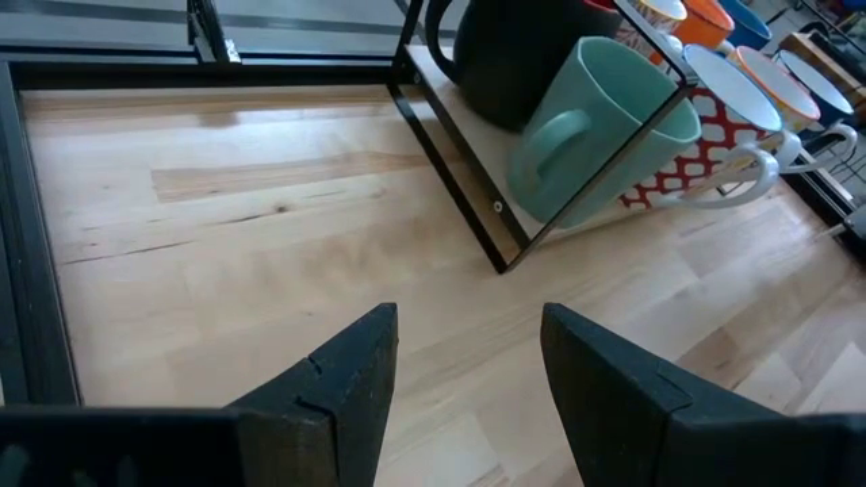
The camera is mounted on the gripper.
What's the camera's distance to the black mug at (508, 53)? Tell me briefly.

The black mug at (508, 53) is at a depth of 0.293 m.

